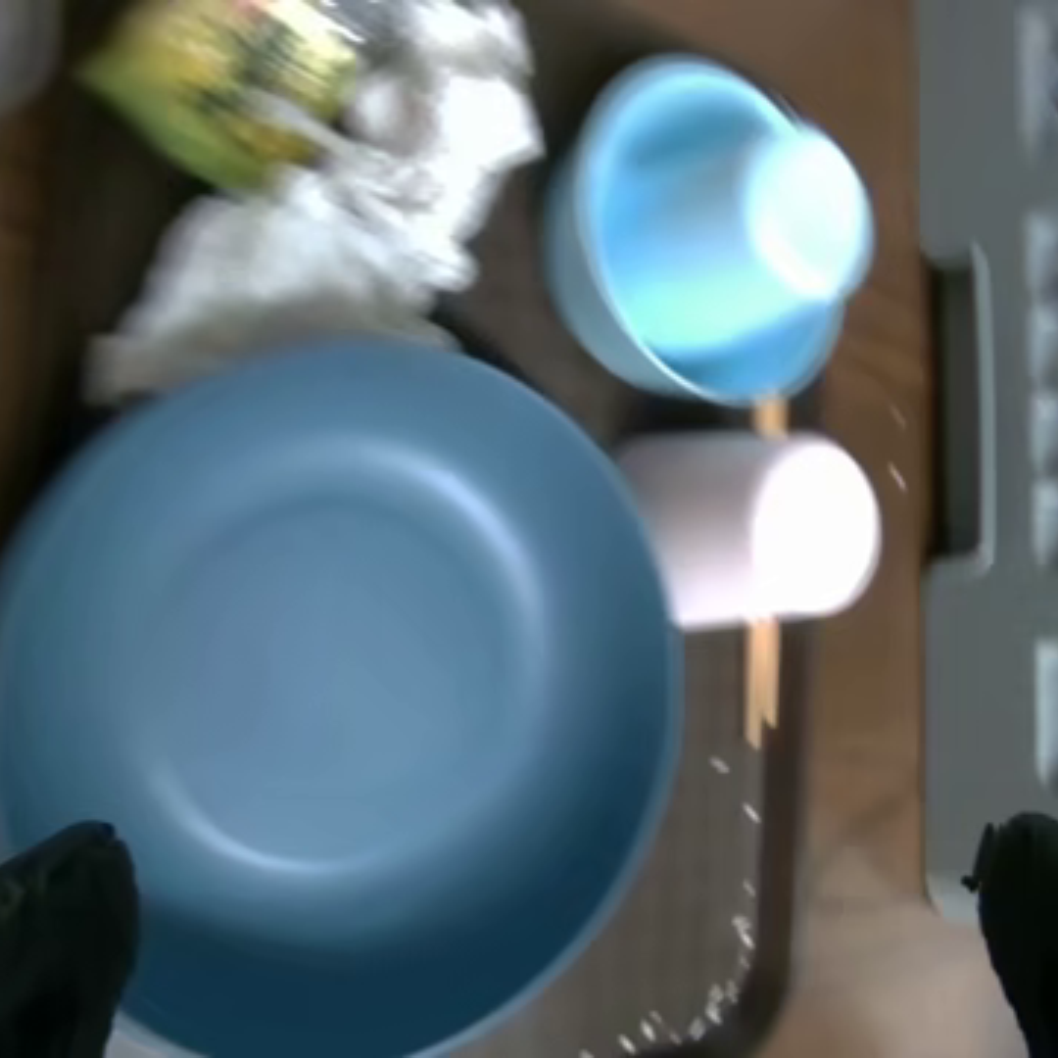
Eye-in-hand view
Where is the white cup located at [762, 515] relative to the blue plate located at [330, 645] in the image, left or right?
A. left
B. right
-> B.
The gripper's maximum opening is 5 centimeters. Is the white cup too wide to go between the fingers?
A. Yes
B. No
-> A.
